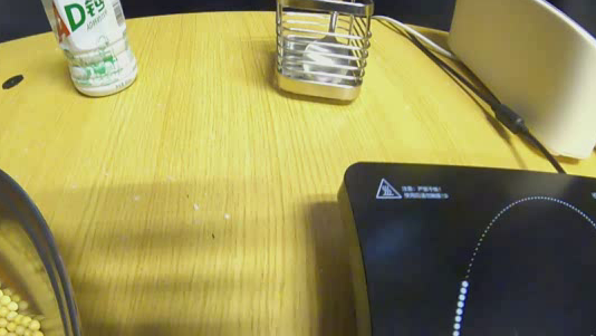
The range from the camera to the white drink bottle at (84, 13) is 23 cm.
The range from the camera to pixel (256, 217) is 22 cm.
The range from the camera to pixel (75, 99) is 29 cm.
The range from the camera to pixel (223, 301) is 18 cm.
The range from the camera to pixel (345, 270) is 20 cm.
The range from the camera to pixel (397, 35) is 49 cm.
